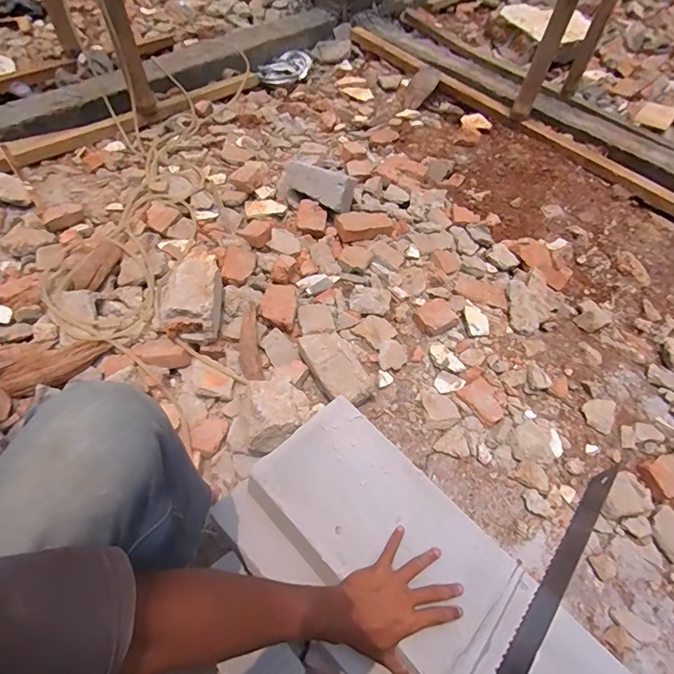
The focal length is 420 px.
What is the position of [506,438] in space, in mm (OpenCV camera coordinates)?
(366, 218, 903)

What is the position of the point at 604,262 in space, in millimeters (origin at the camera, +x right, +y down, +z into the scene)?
(795, -221, 1241)

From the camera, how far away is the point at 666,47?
1.845 metres

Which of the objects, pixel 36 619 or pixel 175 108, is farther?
pixel 175 108

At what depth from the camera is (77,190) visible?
123.1 cm

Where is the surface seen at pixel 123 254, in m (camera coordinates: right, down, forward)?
(-0.546, -0.210, 1.071)

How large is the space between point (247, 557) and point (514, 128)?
1616 mm

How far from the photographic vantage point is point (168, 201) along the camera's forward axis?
1.207 metres

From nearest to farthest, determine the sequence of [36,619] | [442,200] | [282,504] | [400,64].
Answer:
[36,619] < [282,504] < [442,200] < [400,64]

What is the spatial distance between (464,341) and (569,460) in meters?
0.348

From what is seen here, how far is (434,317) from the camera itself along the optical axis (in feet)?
3.490

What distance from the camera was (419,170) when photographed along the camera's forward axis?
1431 millimetres

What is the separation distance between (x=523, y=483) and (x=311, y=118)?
4.646 feet

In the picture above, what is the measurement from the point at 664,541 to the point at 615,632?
23.6 centimetres

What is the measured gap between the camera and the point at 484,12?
2060 millimetres

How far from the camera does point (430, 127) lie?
1.557 meters

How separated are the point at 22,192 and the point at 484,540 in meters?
1.392

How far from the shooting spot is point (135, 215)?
117.5 cm

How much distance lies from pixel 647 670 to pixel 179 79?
6.759 ft

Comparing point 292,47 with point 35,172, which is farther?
point 292,47

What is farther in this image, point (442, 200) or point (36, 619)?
point (442, 200)

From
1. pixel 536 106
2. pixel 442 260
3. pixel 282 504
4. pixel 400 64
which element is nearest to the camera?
pixel 282 504

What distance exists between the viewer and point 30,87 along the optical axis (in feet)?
4.850
